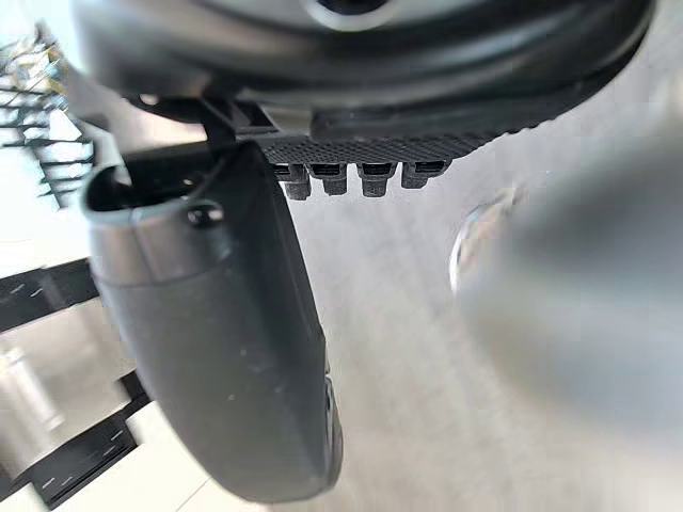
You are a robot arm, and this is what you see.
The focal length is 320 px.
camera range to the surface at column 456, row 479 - 773 mm
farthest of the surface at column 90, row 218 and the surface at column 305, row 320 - the surface at column 305, row 320
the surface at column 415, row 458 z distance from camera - 826 mm
